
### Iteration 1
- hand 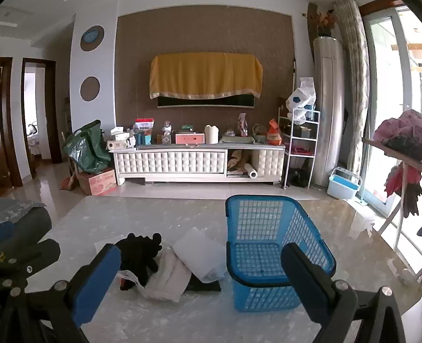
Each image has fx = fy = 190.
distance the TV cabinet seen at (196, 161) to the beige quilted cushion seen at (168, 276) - 1.42 meters
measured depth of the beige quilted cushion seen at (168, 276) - 0.34 meters

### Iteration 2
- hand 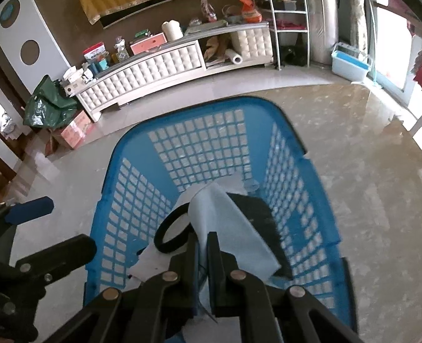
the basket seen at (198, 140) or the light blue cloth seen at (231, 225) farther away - the basket
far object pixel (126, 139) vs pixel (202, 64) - pixel (202, 64)
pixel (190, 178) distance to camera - 0.25 meters
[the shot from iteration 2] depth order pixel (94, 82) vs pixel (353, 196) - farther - pixel (94, 82)
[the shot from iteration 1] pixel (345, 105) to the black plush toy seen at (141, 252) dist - 2.18 meters
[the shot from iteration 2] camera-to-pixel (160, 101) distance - 1.35 meters
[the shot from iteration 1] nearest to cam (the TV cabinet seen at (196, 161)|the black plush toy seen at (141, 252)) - the black plush toy
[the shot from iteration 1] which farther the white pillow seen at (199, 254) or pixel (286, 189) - pixel (286, 189)
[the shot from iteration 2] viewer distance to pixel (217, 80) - 1.36 meters
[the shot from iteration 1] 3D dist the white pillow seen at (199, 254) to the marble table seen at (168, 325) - 0.16 meters
